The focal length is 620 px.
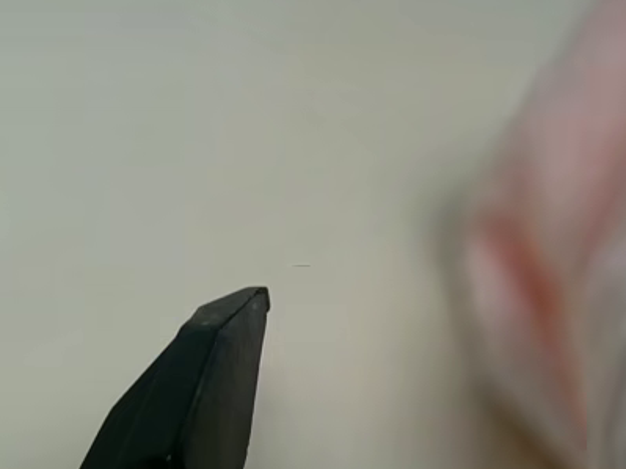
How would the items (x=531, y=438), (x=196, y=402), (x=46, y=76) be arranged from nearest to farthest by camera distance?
(x=196, y=402) → (x=531, y=438) → (x=46, y=76)

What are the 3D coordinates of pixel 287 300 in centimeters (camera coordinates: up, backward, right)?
(-2.4, -22.7, -0.8)

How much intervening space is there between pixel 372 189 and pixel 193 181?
7.8cm

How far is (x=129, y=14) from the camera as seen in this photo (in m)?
0.359

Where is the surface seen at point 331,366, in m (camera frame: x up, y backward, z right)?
(-0.045, -0.209, 0.007)

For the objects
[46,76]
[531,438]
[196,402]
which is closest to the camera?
[196,402]

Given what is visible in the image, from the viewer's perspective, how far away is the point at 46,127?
278mm

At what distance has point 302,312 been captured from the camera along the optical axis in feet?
0.734

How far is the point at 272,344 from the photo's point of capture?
8.35 inches

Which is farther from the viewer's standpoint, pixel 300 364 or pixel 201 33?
pixel 201 33

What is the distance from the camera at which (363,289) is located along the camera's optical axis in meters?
0.236

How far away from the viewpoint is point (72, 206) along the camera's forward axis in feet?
0.808

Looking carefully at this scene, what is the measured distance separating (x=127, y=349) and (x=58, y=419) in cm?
2.9

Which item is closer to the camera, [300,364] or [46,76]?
[300,364]

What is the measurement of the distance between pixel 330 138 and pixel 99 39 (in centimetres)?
13.4

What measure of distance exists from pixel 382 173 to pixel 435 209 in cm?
3.2

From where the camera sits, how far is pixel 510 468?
0.189 metres

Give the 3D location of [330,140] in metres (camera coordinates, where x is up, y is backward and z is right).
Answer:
(0.045, -0.303, 0.009)

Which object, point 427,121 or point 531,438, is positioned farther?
point 427,121

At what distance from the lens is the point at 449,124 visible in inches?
12.98

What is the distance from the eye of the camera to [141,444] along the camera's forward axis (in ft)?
0.247

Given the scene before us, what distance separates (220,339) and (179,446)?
2.2 cm

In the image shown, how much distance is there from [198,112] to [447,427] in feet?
0.617
